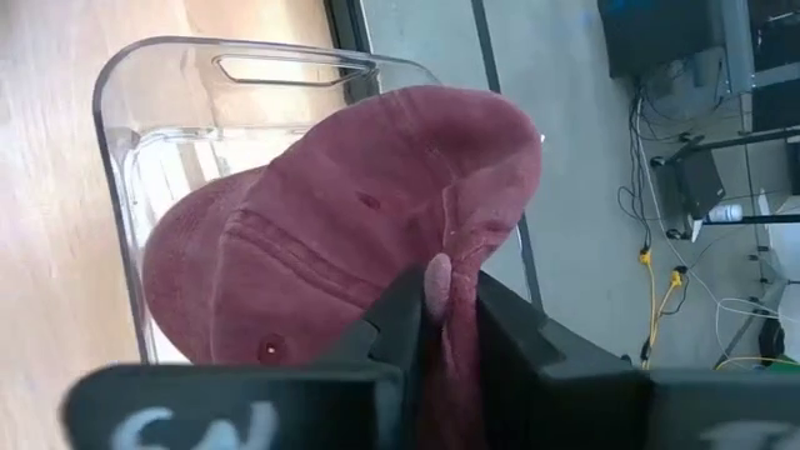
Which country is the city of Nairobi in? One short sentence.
Nairobi is in Kenya.
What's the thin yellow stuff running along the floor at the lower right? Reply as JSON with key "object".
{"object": "cable"}
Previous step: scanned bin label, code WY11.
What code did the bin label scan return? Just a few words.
Bin code WY11
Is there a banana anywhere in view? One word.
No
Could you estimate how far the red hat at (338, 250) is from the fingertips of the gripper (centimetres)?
3 centimetres
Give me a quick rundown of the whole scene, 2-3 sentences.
A dark gripper is pinching a dusty red baseball cap over a clear plastic bin with a cutout handle. The bin sits on a light wood surface at the left. To the right is a grey floor with black equipment and a tangle of black, white and yellow cables.
